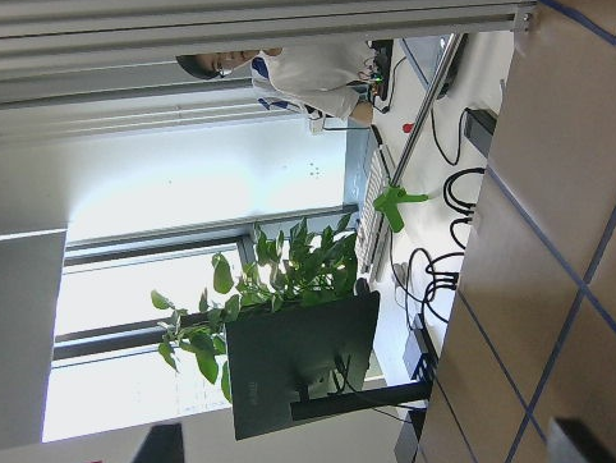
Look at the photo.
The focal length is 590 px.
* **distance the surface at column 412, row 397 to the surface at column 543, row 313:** 62.6 cm
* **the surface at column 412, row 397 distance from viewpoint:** 129.5 cm
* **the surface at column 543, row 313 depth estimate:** 72.8 cm
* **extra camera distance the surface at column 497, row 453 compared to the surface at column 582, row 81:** 31.9 cm
